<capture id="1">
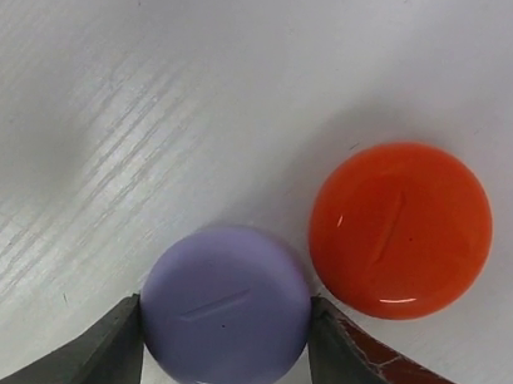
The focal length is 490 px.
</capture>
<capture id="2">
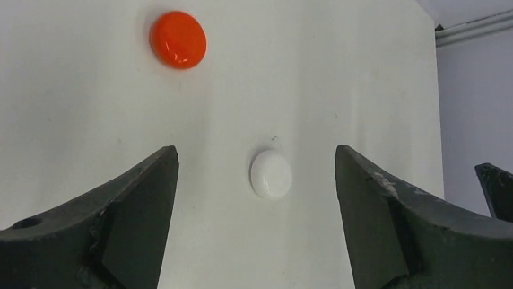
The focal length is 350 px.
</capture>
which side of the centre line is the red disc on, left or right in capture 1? right
